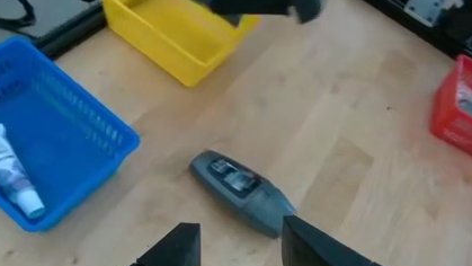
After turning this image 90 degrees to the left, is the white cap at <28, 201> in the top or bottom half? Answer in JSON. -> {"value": "bottom"}
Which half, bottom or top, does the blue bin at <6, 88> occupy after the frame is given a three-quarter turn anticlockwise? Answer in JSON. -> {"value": "top"}
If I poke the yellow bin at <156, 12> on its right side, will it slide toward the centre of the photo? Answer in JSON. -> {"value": "no"}
